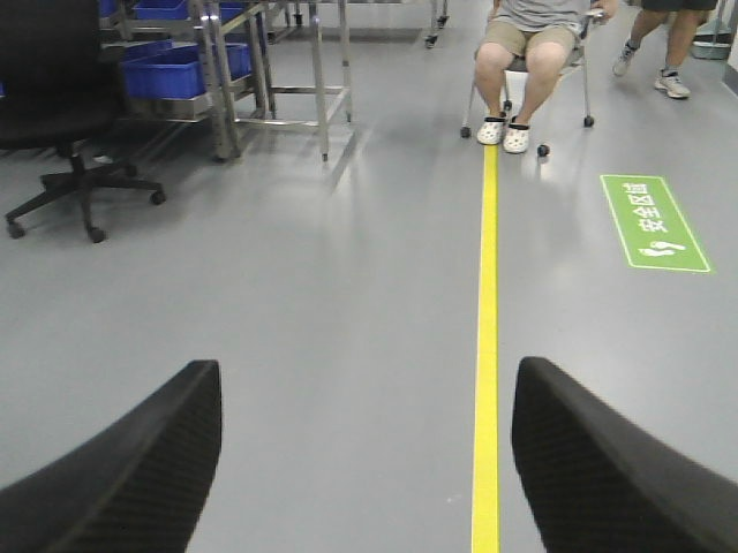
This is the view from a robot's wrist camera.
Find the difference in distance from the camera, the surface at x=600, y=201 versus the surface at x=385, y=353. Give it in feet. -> 2.5 feet
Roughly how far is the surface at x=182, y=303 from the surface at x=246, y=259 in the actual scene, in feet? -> 1.0 feet
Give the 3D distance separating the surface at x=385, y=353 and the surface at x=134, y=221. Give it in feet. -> 3.5 feet
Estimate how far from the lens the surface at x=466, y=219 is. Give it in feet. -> 7.7 feet
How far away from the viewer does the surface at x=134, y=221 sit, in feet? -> 6.9 feet
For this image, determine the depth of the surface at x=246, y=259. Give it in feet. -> 7.0 feet
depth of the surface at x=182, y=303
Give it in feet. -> 6.3 feet
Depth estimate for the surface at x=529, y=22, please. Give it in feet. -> 8.5 feet
